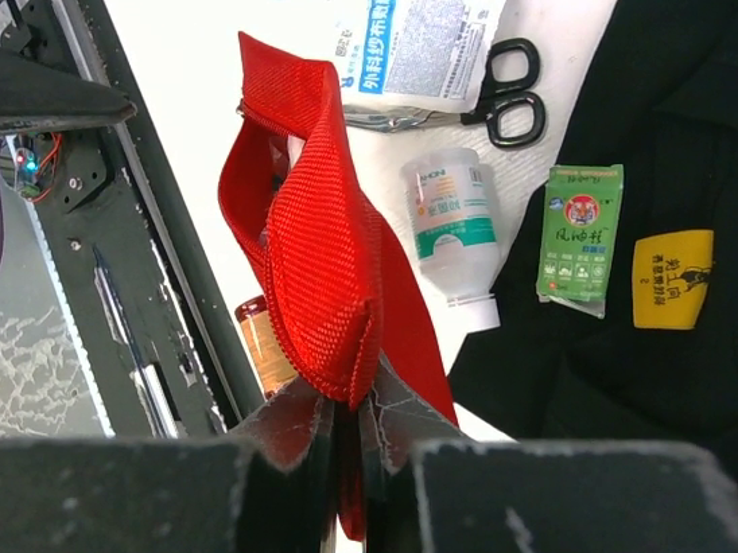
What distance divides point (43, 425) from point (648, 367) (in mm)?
502

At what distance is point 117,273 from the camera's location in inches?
17.20

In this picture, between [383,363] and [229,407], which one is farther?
[229,407]

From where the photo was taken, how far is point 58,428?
0.469 meters

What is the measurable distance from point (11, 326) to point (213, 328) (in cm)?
24.4

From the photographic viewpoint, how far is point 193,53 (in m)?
0.407

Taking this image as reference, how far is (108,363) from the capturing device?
441mm

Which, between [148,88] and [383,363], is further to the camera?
[148,88]

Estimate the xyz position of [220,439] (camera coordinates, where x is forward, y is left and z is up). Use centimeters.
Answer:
(3.5, 1.0, -1.1)

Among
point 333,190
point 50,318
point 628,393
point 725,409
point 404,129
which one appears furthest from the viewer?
point 50,318

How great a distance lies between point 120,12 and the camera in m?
0.440

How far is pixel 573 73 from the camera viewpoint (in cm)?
29.4

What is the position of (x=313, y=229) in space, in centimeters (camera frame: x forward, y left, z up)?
(10.5, 1.1, 0.9)

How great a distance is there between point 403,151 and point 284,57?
166mm

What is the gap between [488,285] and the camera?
290mm

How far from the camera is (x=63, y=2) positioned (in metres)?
0.466

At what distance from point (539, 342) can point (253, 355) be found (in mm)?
174

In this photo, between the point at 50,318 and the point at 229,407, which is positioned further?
the point at 50,318

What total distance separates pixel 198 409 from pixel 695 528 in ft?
1.356

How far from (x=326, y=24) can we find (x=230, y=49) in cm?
8.2

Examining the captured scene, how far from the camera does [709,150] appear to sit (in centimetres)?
24.2

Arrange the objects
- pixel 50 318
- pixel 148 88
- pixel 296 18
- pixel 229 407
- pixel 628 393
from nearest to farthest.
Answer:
pixel 628 393 < pixel 296 18 < pixel 229 407 < pixel 148 88 < pixel 50 318

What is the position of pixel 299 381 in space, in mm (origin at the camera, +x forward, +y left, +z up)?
(104, 14, -21)
